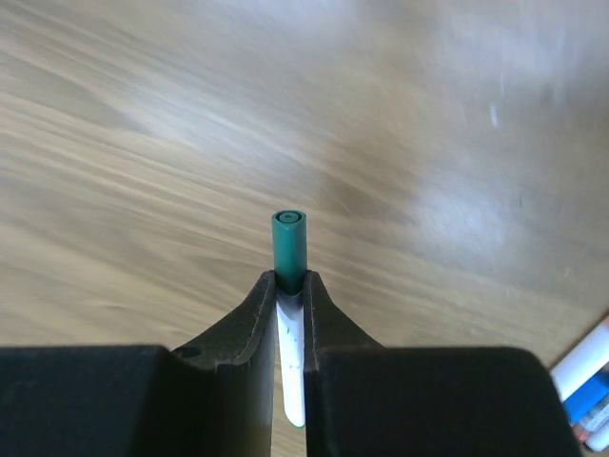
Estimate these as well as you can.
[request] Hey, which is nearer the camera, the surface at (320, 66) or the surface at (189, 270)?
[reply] The surface at (320, 66), by the look of it.
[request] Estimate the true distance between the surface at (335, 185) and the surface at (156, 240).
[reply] About 11.1 centimeters apart.
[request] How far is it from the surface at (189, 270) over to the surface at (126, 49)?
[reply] roughly 11.9 centimeters
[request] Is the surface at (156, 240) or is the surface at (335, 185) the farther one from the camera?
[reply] The surface at (156, 240) lies farther out.
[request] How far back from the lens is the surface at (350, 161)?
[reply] Close to 16.8 centimeters.
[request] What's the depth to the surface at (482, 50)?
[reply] Its depth is about 13.7 centimeters.
